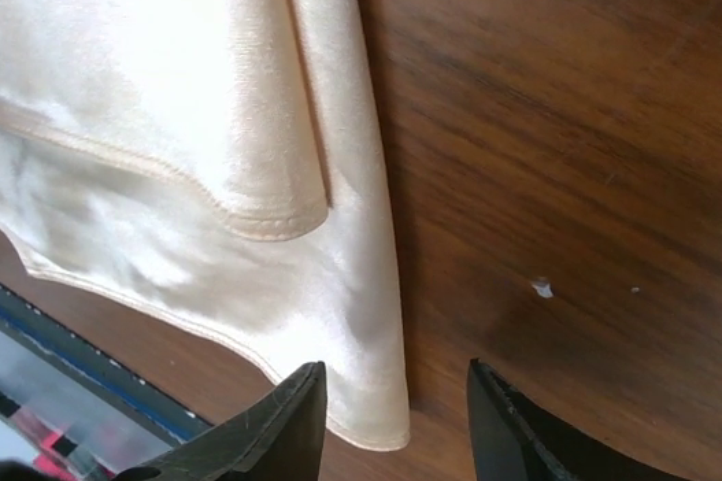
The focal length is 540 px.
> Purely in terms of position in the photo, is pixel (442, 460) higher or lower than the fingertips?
In the photo, pixel (442, 460) appears lower than the fingertips.
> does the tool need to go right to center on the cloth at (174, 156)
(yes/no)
No.
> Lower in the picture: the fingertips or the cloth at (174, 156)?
In the picture, the fingertips appear lower than the cloth at (174, 156).
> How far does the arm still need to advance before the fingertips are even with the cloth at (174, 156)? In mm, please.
In the gripper's forward direction, the gap from the tips to the cloth at (174, 156) measures 51 millimetres.
